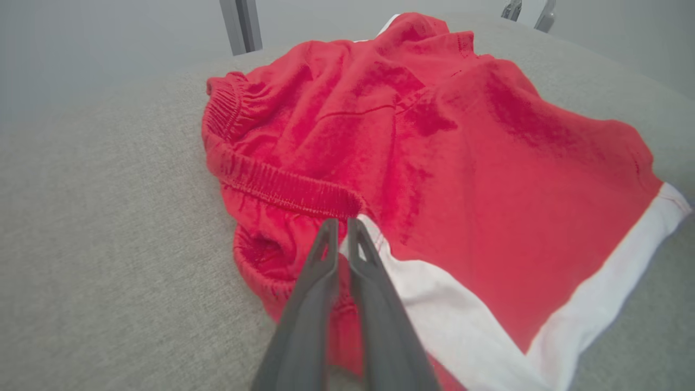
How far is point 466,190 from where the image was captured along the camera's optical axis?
149 mm

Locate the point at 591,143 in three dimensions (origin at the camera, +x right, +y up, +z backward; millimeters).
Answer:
(164, 43, -174)

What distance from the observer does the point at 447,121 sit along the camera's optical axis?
169 mm

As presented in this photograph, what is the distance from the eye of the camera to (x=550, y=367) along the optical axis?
10.5 centimetres

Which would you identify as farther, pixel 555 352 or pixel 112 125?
pixel 112 125

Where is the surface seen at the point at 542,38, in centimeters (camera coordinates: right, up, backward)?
(30.7, 26.7, -40.5)

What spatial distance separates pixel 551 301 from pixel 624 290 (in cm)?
4.4

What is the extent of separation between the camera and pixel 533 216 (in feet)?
0.500

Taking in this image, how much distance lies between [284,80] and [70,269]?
16.2cm

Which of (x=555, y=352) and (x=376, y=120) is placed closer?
(x=555, y=352)

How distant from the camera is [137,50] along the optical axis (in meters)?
0.424

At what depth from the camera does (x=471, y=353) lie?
0.097 meters

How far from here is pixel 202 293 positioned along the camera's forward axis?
0.391 feet

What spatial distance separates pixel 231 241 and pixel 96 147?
0.128 metres

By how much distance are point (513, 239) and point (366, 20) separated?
0.708 m

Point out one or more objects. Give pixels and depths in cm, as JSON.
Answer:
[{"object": "garment", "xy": [461, 163], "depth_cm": 15.5}]

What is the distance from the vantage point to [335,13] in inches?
23.62

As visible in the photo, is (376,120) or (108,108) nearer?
(376,120)
